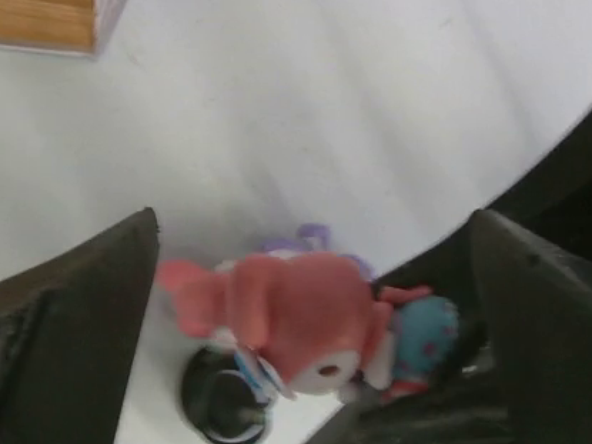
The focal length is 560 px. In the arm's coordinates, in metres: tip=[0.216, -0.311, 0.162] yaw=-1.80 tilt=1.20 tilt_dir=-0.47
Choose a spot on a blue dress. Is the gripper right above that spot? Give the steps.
Blue dress: at (425, 337)
Going straight down, the gripper lands at: (171, 258)
Gap right in the image ≈ 0.033 m
Gap up in the image ≈ -0.030 m
Image right, in the arm's axes = (cos(yaw), sin(yaw)) = (cos(-1.80), sin(-1.80)) = (-0.227, -0.974)
Image up, in the arm's axes = (-sin(yaw), cos(yaw)) = (0.974, -0.227)
Move = gap right × image right + gap up × image up = 0.033 × (-0.227, -0.974) + (-0.030) × (0.974, -0.227) = (-0.037, -0.025) m
Goal = tip + move = (0.216, -0.311) + (-0.037, -0.025) = (0.179, -0.336) m
Distance to move = √((-0.037)² + (-0.025)²) = 0.045 m
Lined up (within 0.02 m)? 0.045 ≥ 0.02, so no
